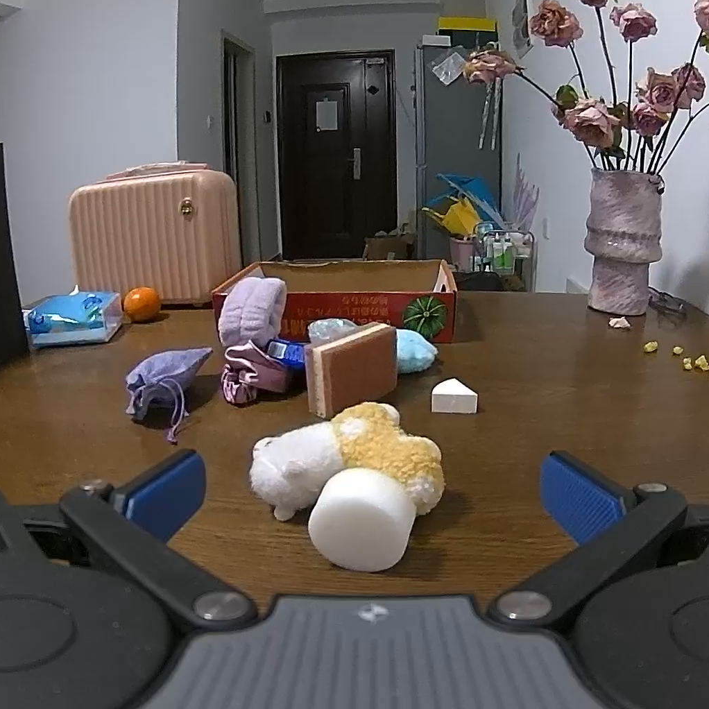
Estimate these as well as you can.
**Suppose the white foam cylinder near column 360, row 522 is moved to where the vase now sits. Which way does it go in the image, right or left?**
Right.

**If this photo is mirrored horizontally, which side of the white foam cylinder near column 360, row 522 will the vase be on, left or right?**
Left.

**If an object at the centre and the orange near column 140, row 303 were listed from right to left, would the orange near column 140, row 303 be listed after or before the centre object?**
After.

